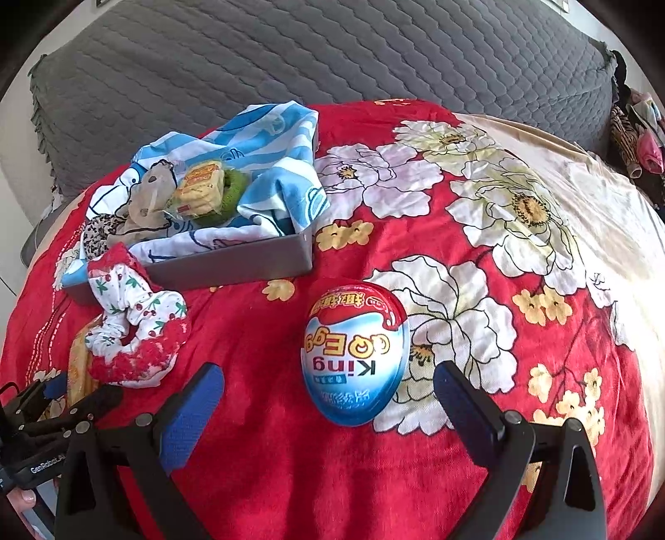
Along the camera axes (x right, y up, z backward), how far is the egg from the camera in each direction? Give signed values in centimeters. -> [0.9, -2.5, -9.9]
